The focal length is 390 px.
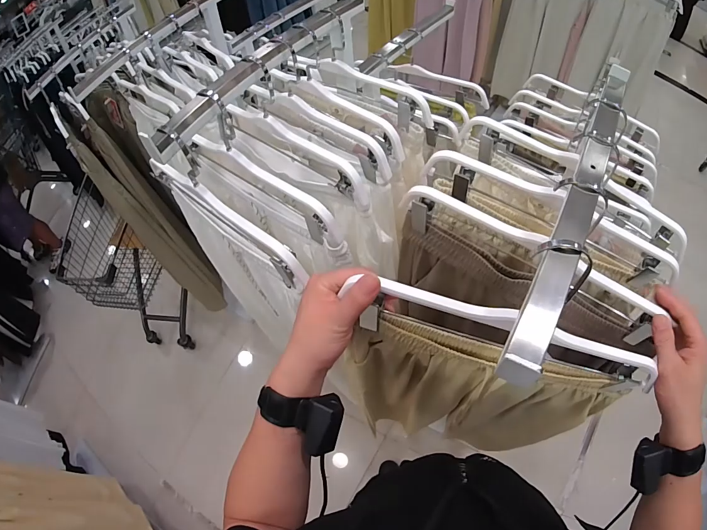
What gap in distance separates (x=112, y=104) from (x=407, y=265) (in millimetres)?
956

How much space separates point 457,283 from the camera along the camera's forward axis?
0.513 m

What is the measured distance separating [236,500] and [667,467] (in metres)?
0.494

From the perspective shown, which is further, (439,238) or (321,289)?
(439,238)

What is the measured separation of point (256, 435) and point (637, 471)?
0.423m

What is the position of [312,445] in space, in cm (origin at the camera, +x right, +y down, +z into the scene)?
(-5.1, 18.8, 37.7)

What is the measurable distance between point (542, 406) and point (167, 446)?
66.05 inches

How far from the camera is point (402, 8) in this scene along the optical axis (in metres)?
1.839

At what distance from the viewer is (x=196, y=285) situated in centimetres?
131.7

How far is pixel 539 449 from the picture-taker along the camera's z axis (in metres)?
1.395

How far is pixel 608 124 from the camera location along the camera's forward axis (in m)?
0.308

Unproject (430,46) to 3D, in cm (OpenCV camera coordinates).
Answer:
(34.4, -117.5, 179.6)

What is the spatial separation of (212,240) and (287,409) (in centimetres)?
33.6

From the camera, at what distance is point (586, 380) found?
0.354 metres

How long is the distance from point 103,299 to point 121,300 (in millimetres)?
100

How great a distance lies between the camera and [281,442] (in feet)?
1.251

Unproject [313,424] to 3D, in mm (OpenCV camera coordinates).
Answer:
(-46, 159, 369)

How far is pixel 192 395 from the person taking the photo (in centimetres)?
167.8

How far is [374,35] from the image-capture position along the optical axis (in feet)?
6.839
